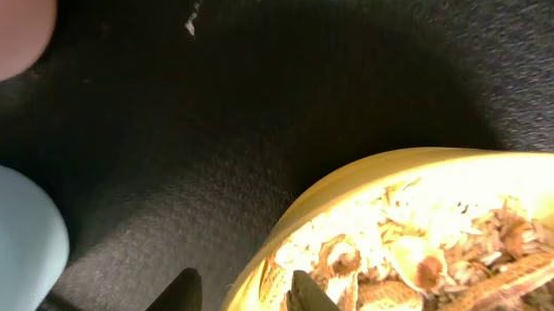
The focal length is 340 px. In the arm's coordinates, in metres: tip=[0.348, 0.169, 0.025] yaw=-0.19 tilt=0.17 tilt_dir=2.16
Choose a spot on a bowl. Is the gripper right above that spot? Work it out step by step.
Bowl: at (532, 175)
Going straight down, the gripper lands at: (252, 232)
Gap right in the image ≈ 0.075 m
Gap up in the image ≈ 0.033 m
Image right, in the arm's axes = (cos(yaw), sin(yaw)) = (cos(-0.19), sin(-0.19)) = (0.982, -0.189)
Image up, in the arm's axes = (-sin(yaw), cos(yaw)) = (0.189, 0.982)
Move = gap right * image right + gap up * image up = 0.075 * (0.982, -0.189) + 0.033 * (0.189, 0.982) = (0.080, 0.018) m
Target = tip + move = (0.348, 0.169) + (0.080, 0.018) = (0.428, 0.187) m
Length of the move = sqrt(0.080^2 + 0.018^2) = 0.082 m
Lined up (within 0.02 m)? 0.082 >= 0.02, so no
